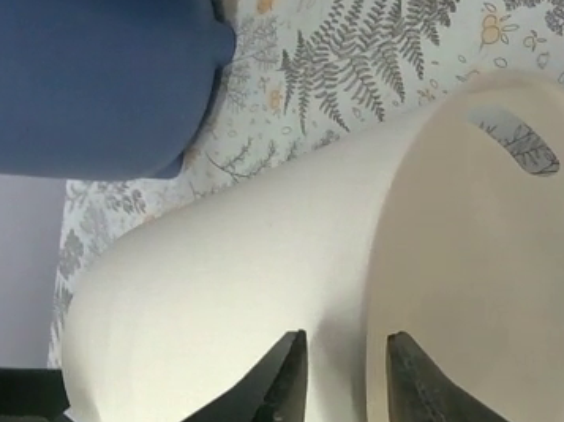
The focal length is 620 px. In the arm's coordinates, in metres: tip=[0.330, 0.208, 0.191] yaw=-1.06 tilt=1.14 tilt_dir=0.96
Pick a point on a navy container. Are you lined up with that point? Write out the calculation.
Navy container: pixel (26, 35)
Where the gripper would land if lowered straight down: (347, 337)
Gap right in the image ≈ -0.284 m
Gap up in the image ≈ 0.174 m
Image right, in the arm's axes = (cos(yaw), sin(yaw)) = (cos(-1.06), sin(-1.06)) = (0.489, -0.872)
Image up, in the arm's axes = (-sin(yaw), cos(yaw)) = (0.872, 0.489)
Move = gap right × image right + gap up × image up = -0.284 × (0.489, -0.872) + 0.174 × (0.872, 0.489) = (0.013, 0.333) m
Goal = tip + move = (0.330, 0.208) + (0.013, 0.333) = (0.343, 0.541) m
Distance to move = √(0.013² + 0.333²) = 0.333 m
Lined up (within 0.02 m)? 0.333 ≥ 0.02, so no
